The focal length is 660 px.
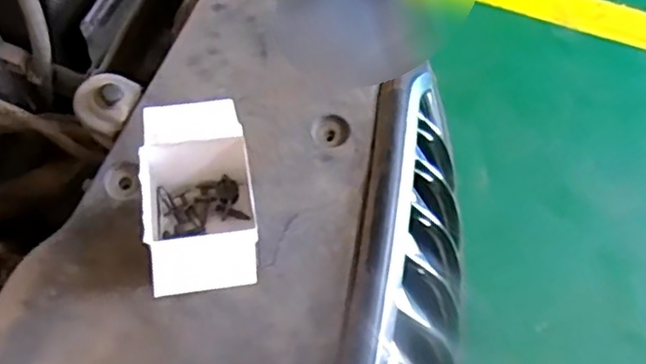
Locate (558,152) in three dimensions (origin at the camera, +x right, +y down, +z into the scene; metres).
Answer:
(0.529, -0.066, 1.480)

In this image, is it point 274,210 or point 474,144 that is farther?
point 474,144

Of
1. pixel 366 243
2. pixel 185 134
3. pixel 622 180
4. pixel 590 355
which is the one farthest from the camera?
pixel 622 180

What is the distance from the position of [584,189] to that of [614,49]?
1.306 feet

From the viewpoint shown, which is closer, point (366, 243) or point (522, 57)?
point (366, 243)

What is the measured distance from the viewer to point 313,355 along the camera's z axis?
0.467 m

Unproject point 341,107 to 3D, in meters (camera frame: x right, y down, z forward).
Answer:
(0.016, -0.063, 0.559)

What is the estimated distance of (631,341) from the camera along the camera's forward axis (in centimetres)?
134.0

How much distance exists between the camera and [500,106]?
148.6 centimetres

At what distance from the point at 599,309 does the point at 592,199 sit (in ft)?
0.794

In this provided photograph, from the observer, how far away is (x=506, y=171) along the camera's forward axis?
4.724ft

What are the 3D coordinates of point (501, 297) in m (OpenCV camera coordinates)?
(0.357, 0.230, 1.312)

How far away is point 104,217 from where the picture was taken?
1.658 feet

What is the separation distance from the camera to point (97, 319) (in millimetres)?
470

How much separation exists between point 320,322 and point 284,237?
0.071m

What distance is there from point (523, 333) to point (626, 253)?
310 millimetres

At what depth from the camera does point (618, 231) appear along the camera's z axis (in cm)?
142.0

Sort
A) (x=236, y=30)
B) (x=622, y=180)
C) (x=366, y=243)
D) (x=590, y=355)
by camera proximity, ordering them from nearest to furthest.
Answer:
(x=366, y=243), (x=236, y=30), (x=590, y=355), (x=622, y=180)

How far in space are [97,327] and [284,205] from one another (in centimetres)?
16.2

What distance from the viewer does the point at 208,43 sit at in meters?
0.577

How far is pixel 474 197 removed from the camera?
140.4 cm

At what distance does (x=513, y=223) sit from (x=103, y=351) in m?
1.087

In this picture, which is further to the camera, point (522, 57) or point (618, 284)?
point (522, 57)
